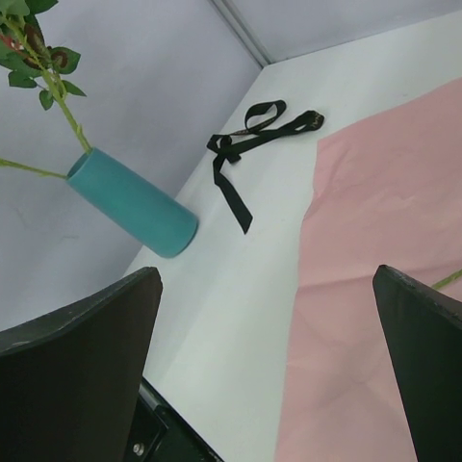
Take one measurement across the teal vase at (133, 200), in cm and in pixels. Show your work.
Physical size ~ 8.4 cm
Opposite edges: (116, 224), (147, 182)
Apparent size = sqrt((147 - 116)**2 + (224 - 182)**2) = 52 px
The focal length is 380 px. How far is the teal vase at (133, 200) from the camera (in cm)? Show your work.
Depth = focal length * physical size / apparent size = 380 * 8.4 / 52 = 61.4 cm
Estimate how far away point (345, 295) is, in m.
0.408
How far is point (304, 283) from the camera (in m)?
0.454
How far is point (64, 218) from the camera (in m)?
0.719
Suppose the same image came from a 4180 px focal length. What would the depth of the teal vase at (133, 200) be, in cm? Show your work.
Depth = focal length * physical size / apparent size = 4180 * 8.4 / 52 = 675.2 cm
